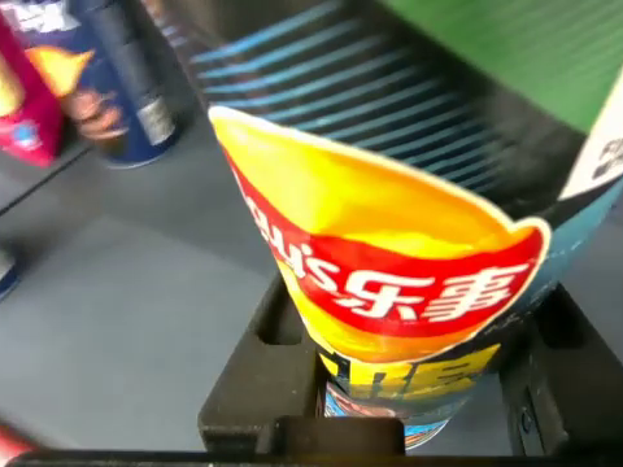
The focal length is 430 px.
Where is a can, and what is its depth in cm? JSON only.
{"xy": [79, 34], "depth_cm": 27.2}
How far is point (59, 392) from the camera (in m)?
0.23
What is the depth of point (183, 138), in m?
0.39
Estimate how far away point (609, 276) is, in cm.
30.3
